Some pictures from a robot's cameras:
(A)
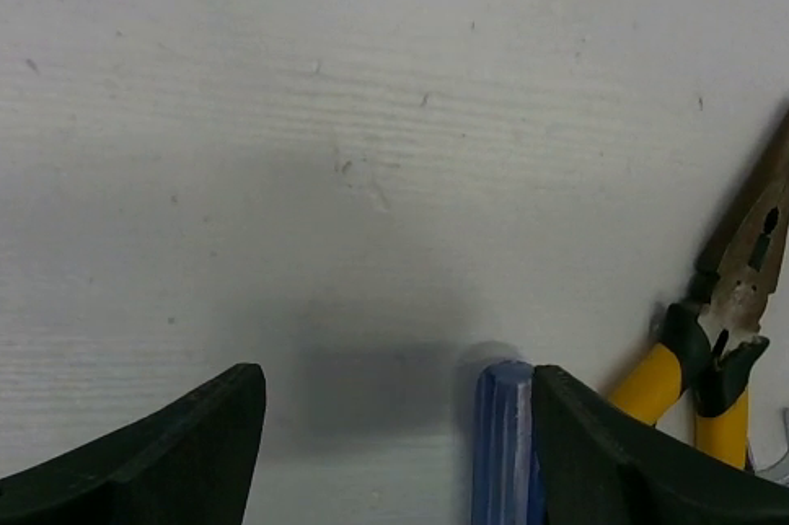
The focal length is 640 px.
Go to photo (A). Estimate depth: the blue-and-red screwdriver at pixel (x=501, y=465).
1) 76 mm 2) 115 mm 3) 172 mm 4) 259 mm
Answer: 3) 172 mm
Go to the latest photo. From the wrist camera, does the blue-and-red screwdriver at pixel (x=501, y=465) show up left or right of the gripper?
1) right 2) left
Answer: 1) right
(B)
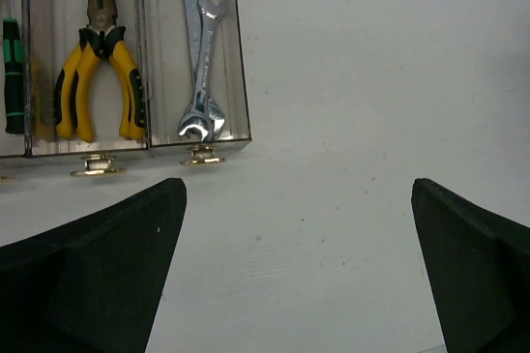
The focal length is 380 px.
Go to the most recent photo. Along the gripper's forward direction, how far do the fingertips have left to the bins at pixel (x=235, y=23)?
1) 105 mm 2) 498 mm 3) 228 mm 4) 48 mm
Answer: 3) 228 mm
